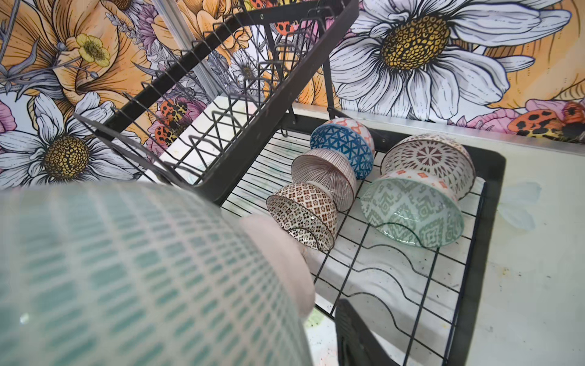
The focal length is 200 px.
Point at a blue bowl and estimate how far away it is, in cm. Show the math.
Pixel: (343, 148)
Edges: (320, 125), (373, 160)
Span in the image = √((373 - 320)² + (160 - 125)²) = 64 px
True span ≈ 9.9 cm
Depth = focal length · true span / span in the image = 200 · 9.9 / 64 = 30.9 cm
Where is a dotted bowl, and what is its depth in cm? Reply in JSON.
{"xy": [430, 159], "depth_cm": 31.6}
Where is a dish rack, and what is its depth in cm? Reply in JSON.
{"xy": [494, 177], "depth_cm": 28.1}
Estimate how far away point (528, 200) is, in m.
0.30
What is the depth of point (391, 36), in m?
0.36
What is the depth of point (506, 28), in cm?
28.3
